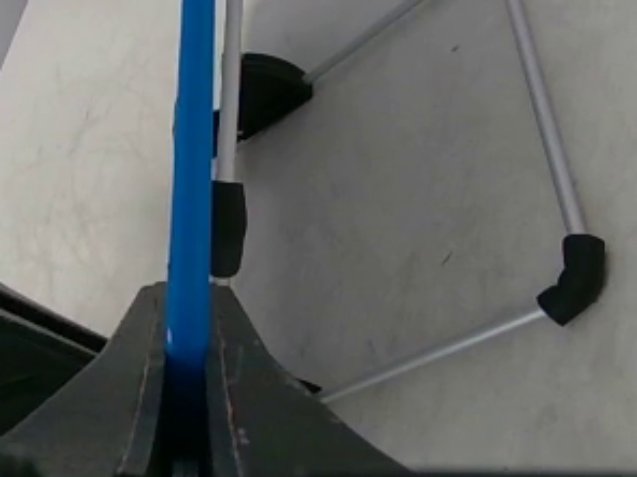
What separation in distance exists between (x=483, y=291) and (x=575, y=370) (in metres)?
0.040

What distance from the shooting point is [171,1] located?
53.7cm

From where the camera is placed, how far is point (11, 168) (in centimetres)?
66.2

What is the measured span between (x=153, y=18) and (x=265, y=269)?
271 mm

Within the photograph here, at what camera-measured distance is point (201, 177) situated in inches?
4.79

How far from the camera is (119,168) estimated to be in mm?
499

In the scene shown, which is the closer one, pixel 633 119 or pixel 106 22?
pixel 633 119

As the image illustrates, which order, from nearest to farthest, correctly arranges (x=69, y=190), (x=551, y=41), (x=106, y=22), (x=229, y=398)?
(x=229, y=398) → (x=551, y=41) → (x=69, y=190) → (x=106, y=22)

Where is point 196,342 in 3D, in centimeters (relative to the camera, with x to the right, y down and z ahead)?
(-1.6, 1.3, 10.8)

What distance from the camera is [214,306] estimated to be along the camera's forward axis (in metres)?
0.131

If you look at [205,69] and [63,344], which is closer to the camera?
[205,69]

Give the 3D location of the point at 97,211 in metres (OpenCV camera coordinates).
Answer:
(-0.135, -0.016, 0.500)

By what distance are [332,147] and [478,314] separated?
0.113 metres

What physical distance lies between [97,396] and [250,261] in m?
0.268

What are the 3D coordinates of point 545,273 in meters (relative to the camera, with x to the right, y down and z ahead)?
(0.063, 0.010, 0.249)

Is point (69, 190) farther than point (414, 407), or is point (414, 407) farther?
point (69, 190)

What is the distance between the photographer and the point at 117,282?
1.463 feet

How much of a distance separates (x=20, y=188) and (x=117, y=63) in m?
0.136

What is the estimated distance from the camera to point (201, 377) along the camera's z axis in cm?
10.6

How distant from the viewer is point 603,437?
22.0 centimetres

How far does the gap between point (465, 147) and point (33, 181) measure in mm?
412

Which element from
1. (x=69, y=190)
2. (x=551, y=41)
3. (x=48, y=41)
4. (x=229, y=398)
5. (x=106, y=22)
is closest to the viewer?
(x=229, y=398)

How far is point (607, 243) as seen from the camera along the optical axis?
0.239m
